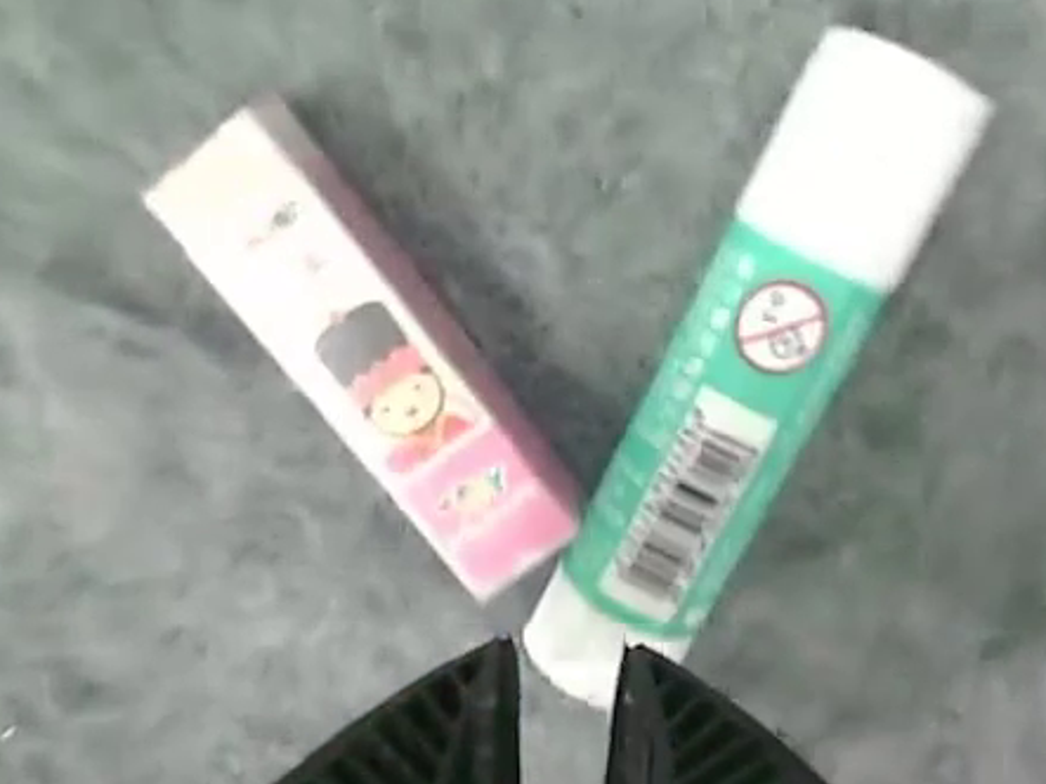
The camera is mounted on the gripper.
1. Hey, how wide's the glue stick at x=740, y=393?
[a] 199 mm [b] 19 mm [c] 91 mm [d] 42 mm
[b] 19 mm
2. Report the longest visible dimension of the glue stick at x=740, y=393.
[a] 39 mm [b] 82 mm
[b] 82 mm
